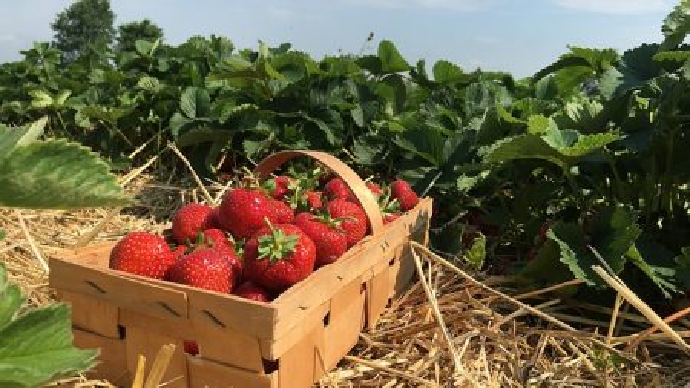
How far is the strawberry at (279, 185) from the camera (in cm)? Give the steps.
Edges: (263, 184), (290, 184)
Physical span ≈ 2.1 cm
Span in pixels = 290 - 263 = 27 px
Focal length ≈ 520 px
Distance = focal length · physical span / span in pixels = 520 · 2.1 / 27 = 40.4 cm
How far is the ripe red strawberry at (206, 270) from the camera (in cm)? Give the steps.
Edges: (171, 268), (235, 281)
Physical span ≈ 3.7 cm
Span in pixels = √((235 - 171)² + (281 - 268)²) = 65 px
Distance = focal length · physical span / span in pixels = 520 · 3.7 / 65 = 29.6 cm
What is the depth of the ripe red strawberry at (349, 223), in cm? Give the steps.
Edges: (336, 198), (359, 241)
Physical span ≈ 3.4 cm
Span in pixels = √((359 - 336)² + (241 - 198)²) = 49 px
Distance = focal length · physical span / span in pixels = 520 · 3.4 / 49 = 36.1 cm
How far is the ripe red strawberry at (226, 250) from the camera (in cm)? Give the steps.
Edges: (203, 230), (241, 278)
Physical span ≈ 3.9 cm
Span in pixels = √((241 - 203)² + (278 - 230)²) = 61 px
Distance = focal length · physical span / span in pixels = 520 · 3.9 / 61 = 33.2 cm
